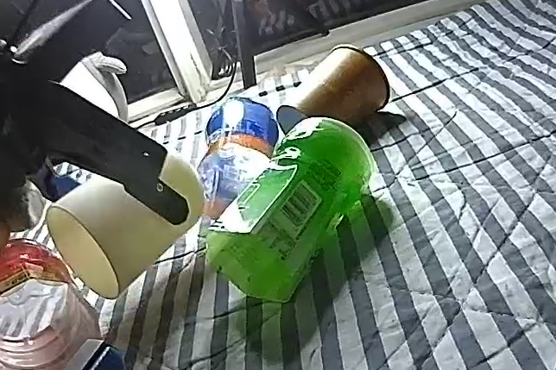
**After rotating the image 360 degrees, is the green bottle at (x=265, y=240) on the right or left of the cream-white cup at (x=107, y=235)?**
right

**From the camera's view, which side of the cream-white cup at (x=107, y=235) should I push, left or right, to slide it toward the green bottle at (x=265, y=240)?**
left

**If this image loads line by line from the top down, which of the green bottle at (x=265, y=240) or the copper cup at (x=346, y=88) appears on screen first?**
the copper cup

